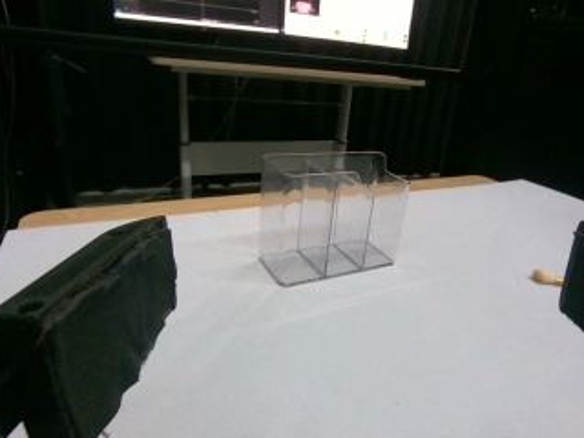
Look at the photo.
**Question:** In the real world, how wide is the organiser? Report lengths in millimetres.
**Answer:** 132

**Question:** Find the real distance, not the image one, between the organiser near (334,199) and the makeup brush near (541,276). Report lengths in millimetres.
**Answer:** 234

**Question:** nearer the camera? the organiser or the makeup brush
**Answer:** organiser

